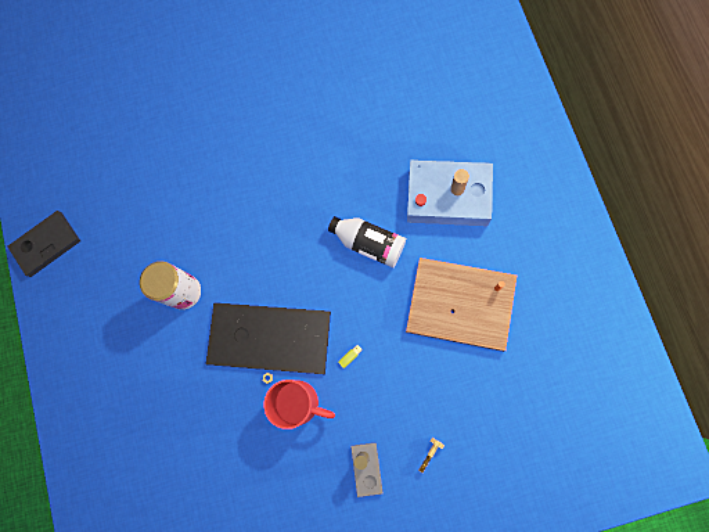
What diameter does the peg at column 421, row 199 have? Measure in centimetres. 2.0
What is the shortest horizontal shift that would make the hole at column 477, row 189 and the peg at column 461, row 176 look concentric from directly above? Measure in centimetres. 3.5
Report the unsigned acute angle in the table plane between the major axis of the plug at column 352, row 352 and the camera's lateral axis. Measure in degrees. 43
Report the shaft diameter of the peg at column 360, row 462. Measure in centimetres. 2.1
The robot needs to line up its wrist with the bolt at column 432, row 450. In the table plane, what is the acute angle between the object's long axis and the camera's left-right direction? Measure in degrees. 58
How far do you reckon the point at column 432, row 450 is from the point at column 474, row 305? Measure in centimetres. 25.5
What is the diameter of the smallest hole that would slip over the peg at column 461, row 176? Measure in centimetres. 2.5
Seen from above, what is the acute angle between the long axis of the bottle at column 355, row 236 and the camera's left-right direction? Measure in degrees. 25
